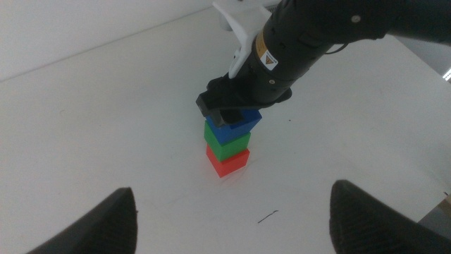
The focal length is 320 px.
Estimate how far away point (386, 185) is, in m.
0.54
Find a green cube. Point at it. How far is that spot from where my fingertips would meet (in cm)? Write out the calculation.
Where the fingertips would meet: at (239, 205), depth: about 11.9 cm
Green cube: at (226, 150), depth: about 45.6 cm
Ahead = object depth - fingertip depth = 45.6 - 11.9 = 33.7 cm
Right of the fingertips: about -0.7 cm
Down from the fingertips: about 0.3 cm
Distance = sqrt(ahead^2 + right^2 + down^2) = sqrt(33.7^2 + (-0.7)^2 + 0.3^2) = 33.7 cm
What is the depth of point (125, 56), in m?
0.66
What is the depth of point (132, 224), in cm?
11.4
